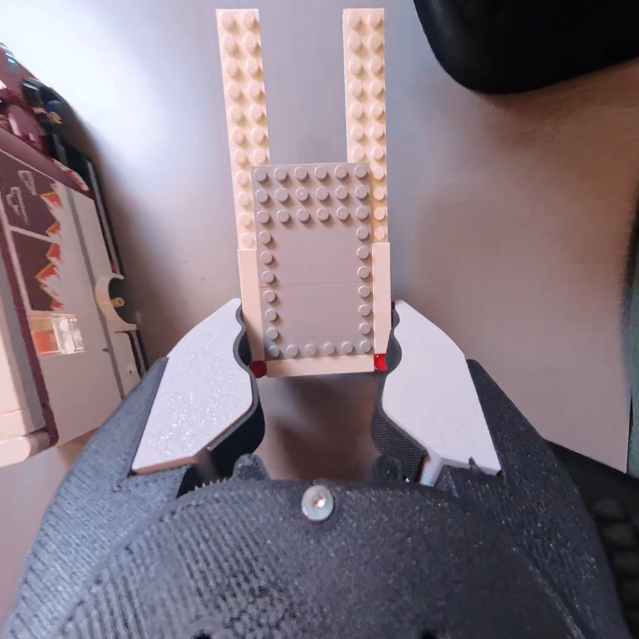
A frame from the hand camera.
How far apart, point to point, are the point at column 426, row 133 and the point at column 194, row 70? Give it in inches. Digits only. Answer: 5.5
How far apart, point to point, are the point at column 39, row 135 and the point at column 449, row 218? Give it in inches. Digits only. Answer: 8.5
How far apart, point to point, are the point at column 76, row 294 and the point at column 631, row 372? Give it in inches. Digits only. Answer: 11.7
